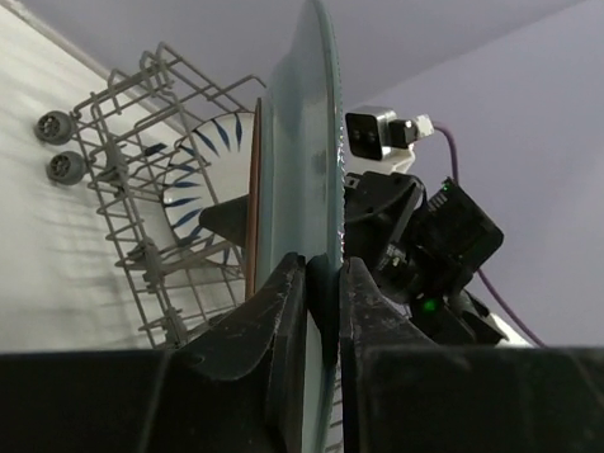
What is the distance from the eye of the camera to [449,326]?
0.410 m

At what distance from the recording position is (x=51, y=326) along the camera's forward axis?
0.444 m

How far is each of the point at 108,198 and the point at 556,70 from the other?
2.721ft

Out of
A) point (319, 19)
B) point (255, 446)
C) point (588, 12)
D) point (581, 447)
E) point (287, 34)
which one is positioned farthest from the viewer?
point (588, 12)

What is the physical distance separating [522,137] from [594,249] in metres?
0.244

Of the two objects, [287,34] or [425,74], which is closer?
[287,34]

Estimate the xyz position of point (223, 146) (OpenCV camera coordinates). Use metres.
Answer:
(-0.101, -0.105, 0.657)

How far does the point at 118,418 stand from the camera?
3.5 cm

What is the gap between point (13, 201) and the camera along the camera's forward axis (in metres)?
0.463

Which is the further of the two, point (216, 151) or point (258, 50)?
point (258, 50)

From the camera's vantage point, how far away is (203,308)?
68.8 cm

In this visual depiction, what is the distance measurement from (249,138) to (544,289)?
580mm

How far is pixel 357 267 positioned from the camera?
124mm

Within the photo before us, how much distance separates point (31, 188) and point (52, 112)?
9.0 cm

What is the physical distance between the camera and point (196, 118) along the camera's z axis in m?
0.931

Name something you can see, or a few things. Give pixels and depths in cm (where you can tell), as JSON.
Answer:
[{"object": "plate", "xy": [311, 133], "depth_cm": 15.5}, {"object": "rack", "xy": [128, 198]}]

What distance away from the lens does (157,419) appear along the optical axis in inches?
1.61

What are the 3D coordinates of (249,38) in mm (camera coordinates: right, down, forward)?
(-84, -303, 797)
